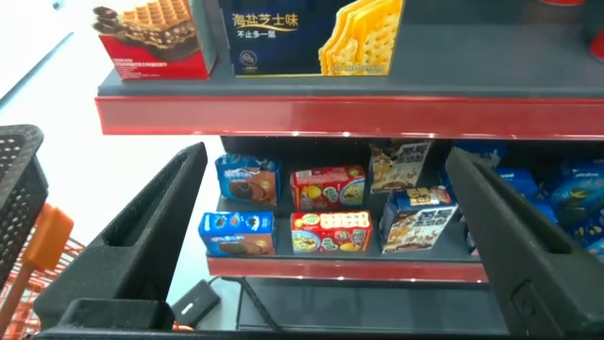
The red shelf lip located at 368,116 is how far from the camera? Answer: 29.4 centimetres
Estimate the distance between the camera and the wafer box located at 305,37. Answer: 27.2 centimetres
